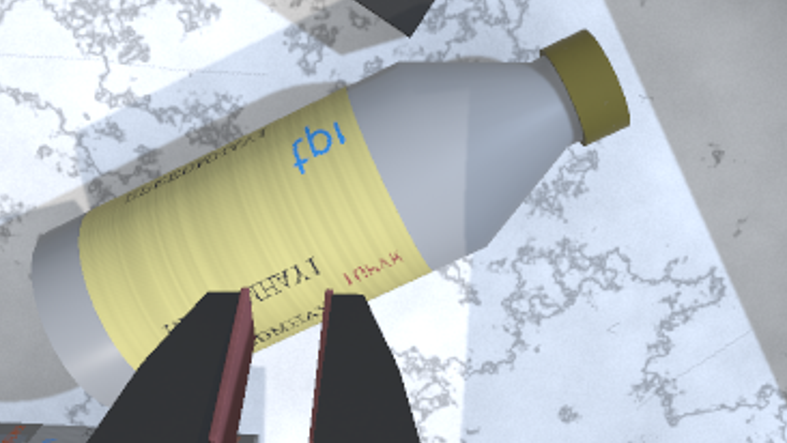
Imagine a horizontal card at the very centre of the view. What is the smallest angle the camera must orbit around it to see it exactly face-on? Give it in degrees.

14°

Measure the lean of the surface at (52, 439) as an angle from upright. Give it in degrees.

0°

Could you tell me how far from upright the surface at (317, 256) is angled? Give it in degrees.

80°

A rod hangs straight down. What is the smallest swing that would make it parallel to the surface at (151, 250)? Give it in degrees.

60°

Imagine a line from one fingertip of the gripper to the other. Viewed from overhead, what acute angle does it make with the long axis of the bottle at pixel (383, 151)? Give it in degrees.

26°

